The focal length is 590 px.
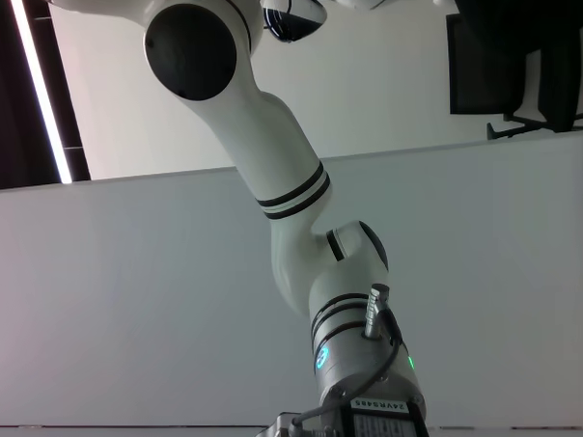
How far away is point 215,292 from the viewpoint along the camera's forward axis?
84.9cm

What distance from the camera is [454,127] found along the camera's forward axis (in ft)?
8.898

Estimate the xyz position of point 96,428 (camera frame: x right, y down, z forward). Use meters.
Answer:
(-0.315, 0.340, 0.956)

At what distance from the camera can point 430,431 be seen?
0.842 metres

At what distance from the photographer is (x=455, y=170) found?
74.0 cm

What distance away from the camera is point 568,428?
2.665ft

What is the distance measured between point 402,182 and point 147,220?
359 millimetres

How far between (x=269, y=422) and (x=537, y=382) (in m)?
0.384

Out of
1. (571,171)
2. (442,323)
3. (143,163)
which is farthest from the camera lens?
(143,163)

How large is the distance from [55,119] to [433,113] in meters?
2.229

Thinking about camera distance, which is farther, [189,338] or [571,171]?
[189,338]

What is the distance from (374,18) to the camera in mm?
2628

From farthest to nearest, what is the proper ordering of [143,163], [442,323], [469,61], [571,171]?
[143,163], [469,61], [442,323], [571,171]

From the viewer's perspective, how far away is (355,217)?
0.780 metres

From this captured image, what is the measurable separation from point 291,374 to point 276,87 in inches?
83.28

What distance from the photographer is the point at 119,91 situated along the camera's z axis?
10.433 ft

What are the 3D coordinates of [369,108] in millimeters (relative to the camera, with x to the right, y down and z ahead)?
(363, -515, 2754)

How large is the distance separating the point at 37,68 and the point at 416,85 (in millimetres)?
2222

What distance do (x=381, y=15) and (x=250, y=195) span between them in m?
2.067

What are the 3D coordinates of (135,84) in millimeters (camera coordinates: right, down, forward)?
(-832, -717, 3145)

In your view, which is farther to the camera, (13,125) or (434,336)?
(13,125)

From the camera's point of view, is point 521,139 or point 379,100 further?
point 379,100

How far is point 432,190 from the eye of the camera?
75.2cm
